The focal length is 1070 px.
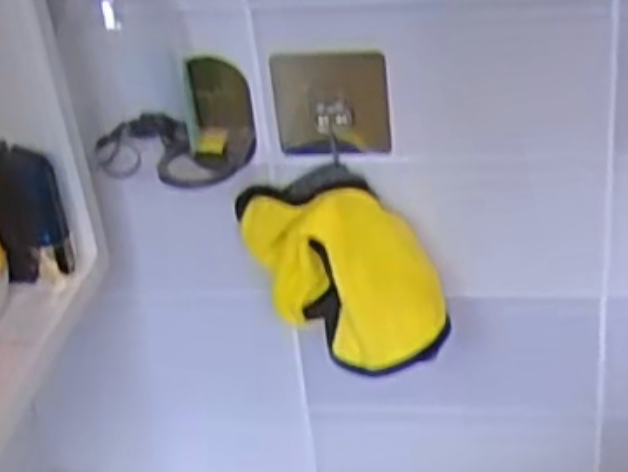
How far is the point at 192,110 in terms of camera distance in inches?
25.77

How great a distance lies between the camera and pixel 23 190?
59.4 cm

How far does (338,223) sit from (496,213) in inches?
4.70

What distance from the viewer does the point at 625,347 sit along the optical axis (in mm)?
722

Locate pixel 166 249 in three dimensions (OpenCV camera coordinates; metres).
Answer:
(-0.100, 0.009, 0.731)

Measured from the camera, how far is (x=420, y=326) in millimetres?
671

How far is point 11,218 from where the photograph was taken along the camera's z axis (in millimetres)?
609

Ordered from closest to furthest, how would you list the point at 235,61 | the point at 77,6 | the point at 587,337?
the point at 77,6
the point at 235,61
the point at 587,337

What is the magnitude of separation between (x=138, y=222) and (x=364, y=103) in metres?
0.17

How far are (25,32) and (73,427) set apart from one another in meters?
0.37

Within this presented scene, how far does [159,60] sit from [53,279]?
14.1 cm

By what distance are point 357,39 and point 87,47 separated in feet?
0.51

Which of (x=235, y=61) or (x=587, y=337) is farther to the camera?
(x=587, y=337)

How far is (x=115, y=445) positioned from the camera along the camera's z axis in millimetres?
845

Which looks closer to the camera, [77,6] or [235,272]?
[77,6]

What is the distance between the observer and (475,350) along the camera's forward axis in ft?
2.43

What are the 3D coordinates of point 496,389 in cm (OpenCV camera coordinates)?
(12.9, 10.8, 76.1)

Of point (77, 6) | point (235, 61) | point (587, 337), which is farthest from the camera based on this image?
point (587, 337)

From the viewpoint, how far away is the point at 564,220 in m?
0.69

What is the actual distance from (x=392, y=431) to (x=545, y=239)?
0.20 meters

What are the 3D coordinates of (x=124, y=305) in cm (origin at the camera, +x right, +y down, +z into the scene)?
(-13.4, 4.9, 76.9)

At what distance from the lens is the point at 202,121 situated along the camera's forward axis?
0.66m
